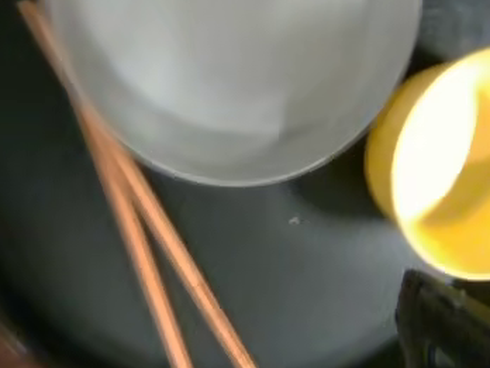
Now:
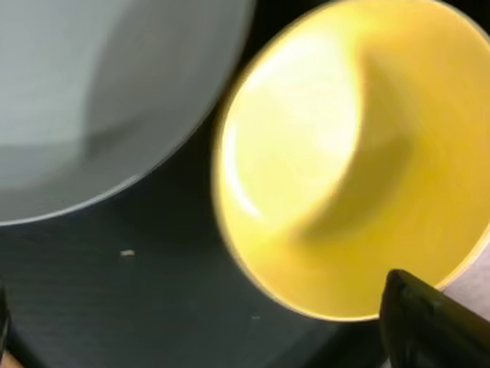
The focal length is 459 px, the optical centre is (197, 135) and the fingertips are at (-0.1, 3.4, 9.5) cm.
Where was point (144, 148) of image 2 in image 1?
[324, 143]
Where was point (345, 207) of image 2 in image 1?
[453, 204]
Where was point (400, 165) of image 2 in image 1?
out of view
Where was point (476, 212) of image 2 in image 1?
out of view
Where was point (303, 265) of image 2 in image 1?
[428, 237]
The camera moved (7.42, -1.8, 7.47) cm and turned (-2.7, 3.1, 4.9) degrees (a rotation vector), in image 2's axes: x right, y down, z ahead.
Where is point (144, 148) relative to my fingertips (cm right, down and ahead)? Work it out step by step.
In image 1: (324, 143)
Lens distortion: small
With the camera's turn undone = (324, 143) rotated by (2.7, -3.1, -4.9) degrees = (297, 112)
Disparity in x = 297 - 144 = 153 px
Pixels from centre = 297 - 197 = 100 px
Depth = (focal length · move right - pixels from centre · move ahead) / disparity = (459 · 7.42 - 100 · 7.47) / 153 = (3405.78 - 747) / 153 = 2658.78 / 153 = 17.4 cm
Right of the camera = (x - centre x) · depth / focal length = (144 - 197) · 17.4 / 459 = -2.0 cm
Down from the camera = (y - centre y) · depth / focal length = (148 - 135) · 17.4 / 459 = 0.5 cm
Offset = (right, down, depth) - fingertips = (-2.0, 0.5, 17.4) - (-0.1, 3.4, 9.5) = (-1.9, -2.9, 7.9) cm
Is that point where the fingertips would close? no
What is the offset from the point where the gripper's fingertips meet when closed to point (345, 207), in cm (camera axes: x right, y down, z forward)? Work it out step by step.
In image 1: (453, 204)
Lens distortion: small
With the camera's turn undone = (453, 204) rotated by (2.7, -3.1, -4.9) degrees = (424, 160)
Disparity in x = 424 - 345 = 79 px
Pixels from centre = 424 - 197 = 227 px
Depth = (focal length · move right - pixels from centre · move ahead) / disparity = (459 · 7.42 - 227 · 7.47) / 79 = (3405.78 - 1695.69) / 79 = 1710.09 / 79 = 21.6 cm
Right of the camera = (x - centre x) · depth / focal length = (345 - 197) · 21.6 / 459 = 7.0 cm
Down from the camera = (y - centre y) · depth / focal length = (207 - 135) · 21.6 / 459 = 3.4 cm
Offset = (right, down, depth) - fingertips = (7.0, 3.4, 21.6) - (-0.1, 3.4, 9.5) = (7.1, 0.0, 12.1) cm
Is that point where the fingertips would close? no
